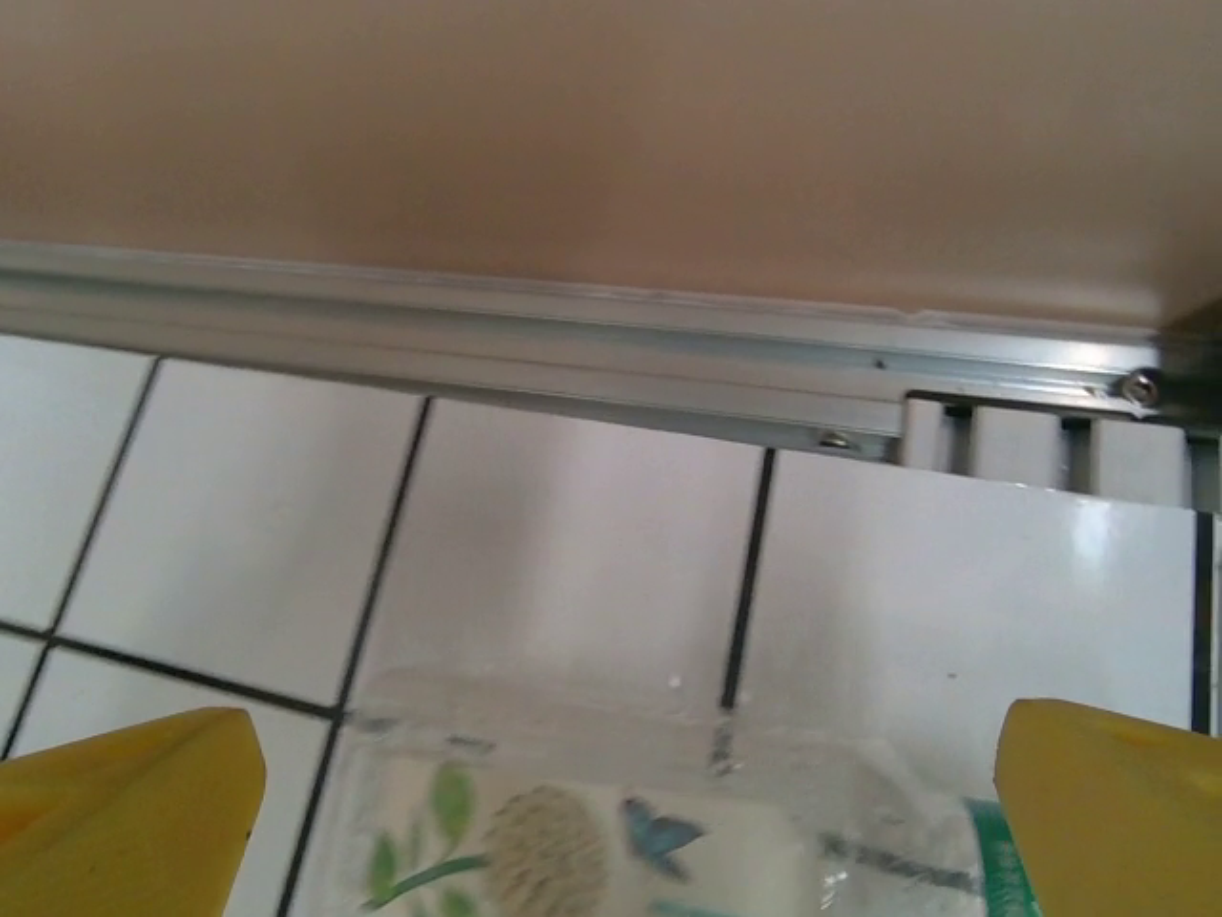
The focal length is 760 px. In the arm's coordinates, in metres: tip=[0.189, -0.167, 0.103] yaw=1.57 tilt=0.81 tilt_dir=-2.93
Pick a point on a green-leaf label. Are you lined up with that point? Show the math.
Green-leaf label: pixel (451, 797)
Where the gripper would land if it went straight down: (709, 732)
Gap right in the image: about -0.039 m
Gap up in the image: about -0.010 m
Image right, in the arm's axes = (cos(yaw), sin(yaw)) = (cos(1.57), sin(1.57)) = (0.001, 1.000)
Image up, in the arm's axes = (-sin(yaw), cos(yaw)) = (-1.000, 0.001)
Move = gap right * image right + gap up * image up = -0.039 * (0.001, 1.000) + (-0.010) * (-1.000, 0.001) = (0.010, -0.039) m
Target = tip + move = (0.189, -0.167) + (0.010, -0.039) = (0.199, -0.206) m
Distance to move = sqrt(0.010^2 + (-0.039)^2) = 0.040 m
Lined up (within 0.02 m)? 0.040 >= 0.02, so no
